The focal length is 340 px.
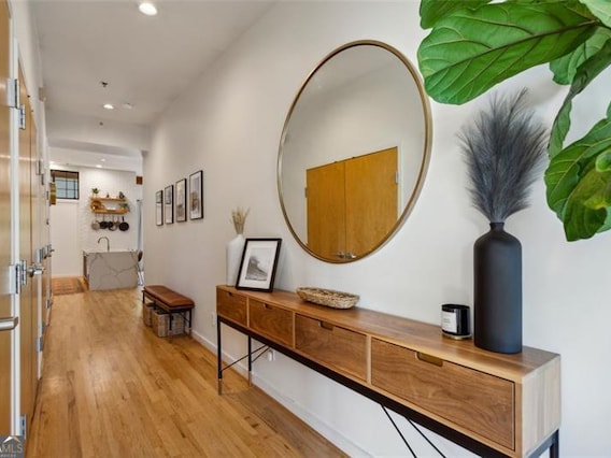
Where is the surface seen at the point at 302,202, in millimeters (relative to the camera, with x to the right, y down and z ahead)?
(-19, -176, 2260)

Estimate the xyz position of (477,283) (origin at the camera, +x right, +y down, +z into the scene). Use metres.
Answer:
(0.58, 0.19, 1.16)

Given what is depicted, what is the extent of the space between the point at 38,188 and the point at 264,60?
2.23 meters

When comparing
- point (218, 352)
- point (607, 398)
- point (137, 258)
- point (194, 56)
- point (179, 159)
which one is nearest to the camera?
point (607, 398)

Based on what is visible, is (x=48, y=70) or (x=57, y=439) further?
(x=48, y=70)

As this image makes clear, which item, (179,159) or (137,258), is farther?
(137,258)

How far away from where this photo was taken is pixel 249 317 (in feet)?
7.39

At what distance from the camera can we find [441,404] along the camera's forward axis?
1132 millimetres

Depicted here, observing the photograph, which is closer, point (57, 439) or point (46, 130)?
point (57, 439)

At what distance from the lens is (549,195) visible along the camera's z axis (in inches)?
26.7

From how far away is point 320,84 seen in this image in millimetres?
2146

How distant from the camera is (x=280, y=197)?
2.45m

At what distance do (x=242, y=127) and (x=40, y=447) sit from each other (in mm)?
2614

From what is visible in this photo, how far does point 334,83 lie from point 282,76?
64cm

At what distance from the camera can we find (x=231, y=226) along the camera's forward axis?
124 inches

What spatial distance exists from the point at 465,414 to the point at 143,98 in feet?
15.7

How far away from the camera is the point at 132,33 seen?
291cm

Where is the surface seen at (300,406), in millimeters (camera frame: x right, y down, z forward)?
(-34, 1208, 2293)

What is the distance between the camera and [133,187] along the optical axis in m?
9.92

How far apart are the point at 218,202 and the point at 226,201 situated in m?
0.18

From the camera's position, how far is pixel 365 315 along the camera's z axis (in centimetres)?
166

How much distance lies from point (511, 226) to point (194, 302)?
3.51m

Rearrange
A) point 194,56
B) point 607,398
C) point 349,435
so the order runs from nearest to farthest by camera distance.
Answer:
point 607,398 → point 349,435 → point 194,56
